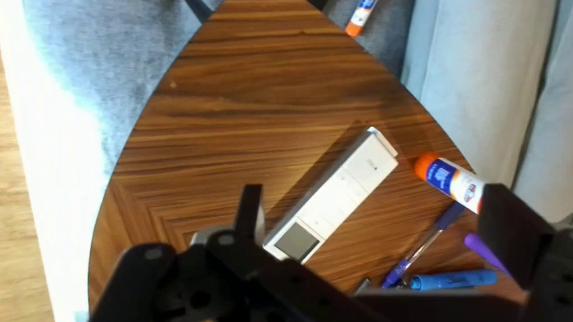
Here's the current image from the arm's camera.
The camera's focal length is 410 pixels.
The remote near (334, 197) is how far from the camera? 347 mm
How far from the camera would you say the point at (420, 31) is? 805 mm
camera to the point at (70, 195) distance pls 777 mm
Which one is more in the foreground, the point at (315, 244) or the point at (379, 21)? the point at (315, 244)
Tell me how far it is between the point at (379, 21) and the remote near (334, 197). 596 mm
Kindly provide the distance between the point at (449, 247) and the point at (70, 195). 666 mm
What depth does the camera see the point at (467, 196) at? 328 mm
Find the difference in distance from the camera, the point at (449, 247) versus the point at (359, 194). 98 mm
